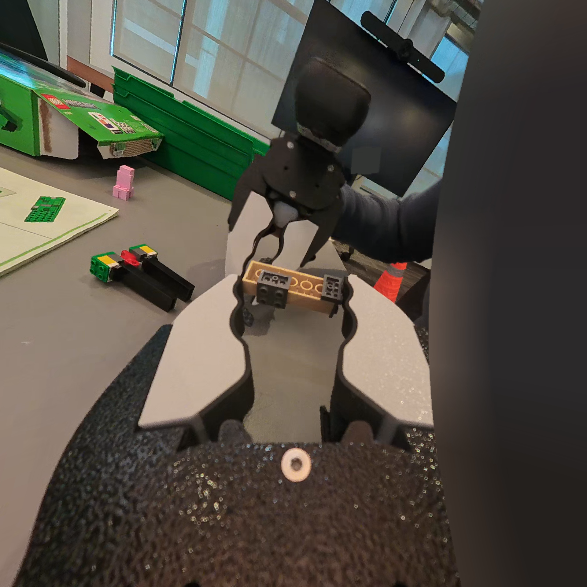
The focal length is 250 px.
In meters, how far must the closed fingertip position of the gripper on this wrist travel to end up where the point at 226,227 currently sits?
0.31

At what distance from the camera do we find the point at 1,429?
11.0 cm

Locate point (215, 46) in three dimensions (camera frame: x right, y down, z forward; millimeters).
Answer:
(-978, -3100, 3085)

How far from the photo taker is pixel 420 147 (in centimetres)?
260.0

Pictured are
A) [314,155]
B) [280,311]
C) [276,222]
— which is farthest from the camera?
[280,311]

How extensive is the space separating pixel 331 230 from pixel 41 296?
0.735ft

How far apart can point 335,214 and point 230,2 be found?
4363 millimetres

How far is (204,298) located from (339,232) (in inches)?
11.34

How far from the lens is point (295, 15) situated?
9.814ft

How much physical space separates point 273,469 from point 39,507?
115 millimetres

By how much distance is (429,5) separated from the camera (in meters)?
2.86

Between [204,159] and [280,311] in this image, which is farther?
[204,159]

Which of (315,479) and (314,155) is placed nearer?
(315,479)

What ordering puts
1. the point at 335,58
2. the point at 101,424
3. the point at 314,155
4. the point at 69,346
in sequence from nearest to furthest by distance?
the point at 101,424 → the point at 69,346 → the point at 314,155 → the point at 335,58

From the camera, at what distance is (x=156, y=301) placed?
0.21 metres

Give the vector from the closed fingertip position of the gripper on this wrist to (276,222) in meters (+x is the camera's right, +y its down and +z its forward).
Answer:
(-0.017, -0.062, 0.100)

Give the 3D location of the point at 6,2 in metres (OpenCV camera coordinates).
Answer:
(-1.015, -1.030, 0.871)

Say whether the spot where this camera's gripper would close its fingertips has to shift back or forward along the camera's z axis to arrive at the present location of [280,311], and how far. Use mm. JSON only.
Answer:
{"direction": "forward", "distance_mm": 139}

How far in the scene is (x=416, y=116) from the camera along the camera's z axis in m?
2.46

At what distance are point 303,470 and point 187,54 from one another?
4521 millimetres

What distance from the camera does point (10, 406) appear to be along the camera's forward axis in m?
0.12

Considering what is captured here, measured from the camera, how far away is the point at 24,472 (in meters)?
0.10

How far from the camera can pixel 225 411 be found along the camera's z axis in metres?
0.07

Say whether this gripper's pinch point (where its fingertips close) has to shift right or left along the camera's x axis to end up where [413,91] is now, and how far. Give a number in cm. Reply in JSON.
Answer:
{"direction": "right", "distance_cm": 115.9}

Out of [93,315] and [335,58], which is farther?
[335,58]

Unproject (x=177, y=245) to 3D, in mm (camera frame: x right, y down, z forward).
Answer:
(-142, -58, 300)

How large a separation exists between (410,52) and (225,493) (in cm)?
318.8
